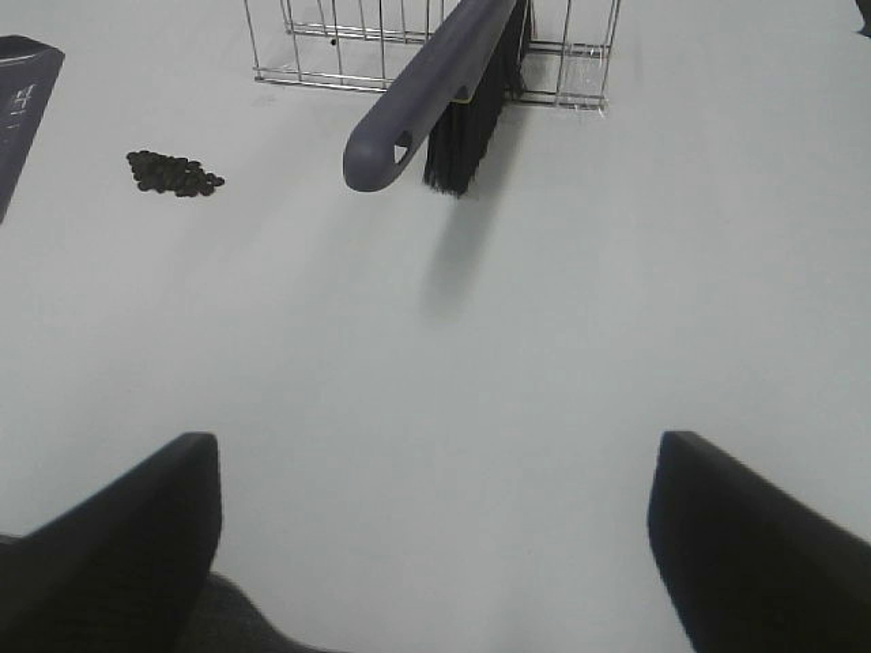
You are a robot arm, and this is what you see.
Seen from the wrist camera, the brush near x=442, y=90 is offset from the fingertips by 1.1 cm to the right.
Moving straight along its axis, the tool tip reaches the level of the brush near x=442, y=90 after 31.4 cm.
To line the gripper up with the brush near x=442, y=90 in its own frame, it must move 4.6 cm up.
